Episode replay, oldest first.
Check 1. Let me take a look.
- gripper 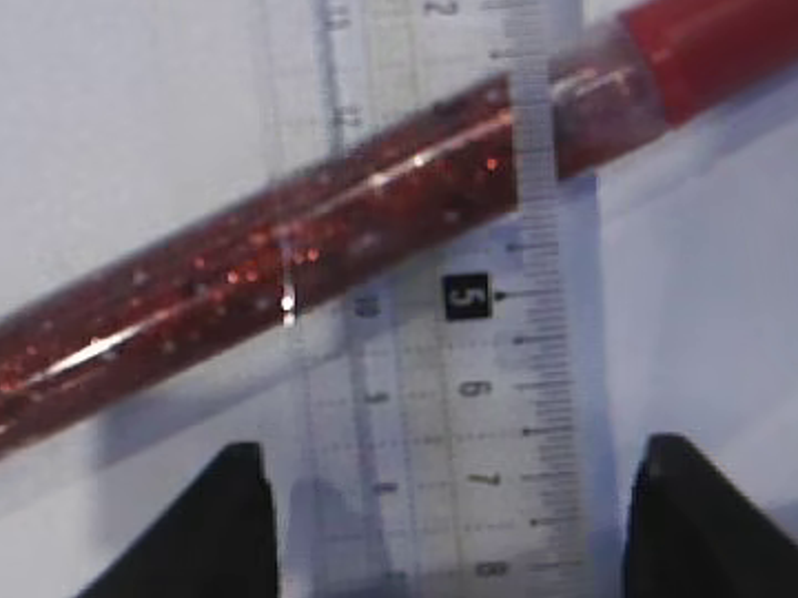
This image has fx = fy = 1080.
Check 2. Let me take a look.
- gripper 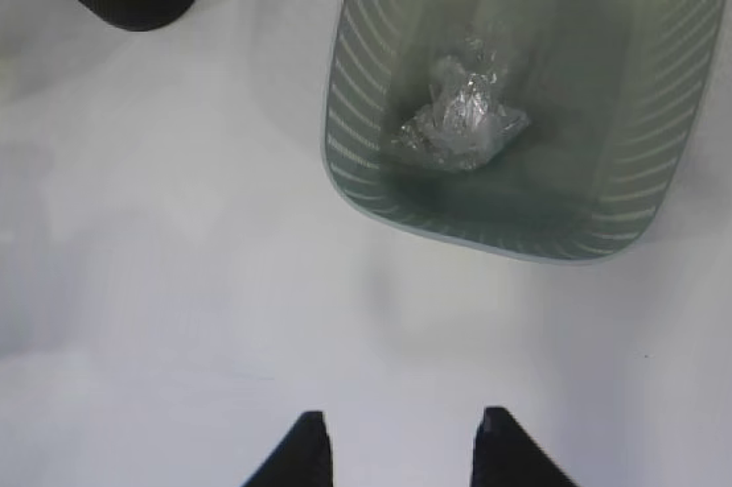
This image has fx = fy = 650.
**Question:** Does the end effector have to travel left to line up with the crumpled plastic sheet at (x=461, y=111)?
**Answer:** no

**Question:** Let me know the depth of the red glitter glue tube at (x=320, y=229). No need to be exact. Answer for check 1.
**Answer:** 5 inches, roughly.

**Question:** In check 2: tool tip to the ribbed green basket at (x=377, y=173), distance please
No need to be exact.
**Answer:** Close to 10 inches.

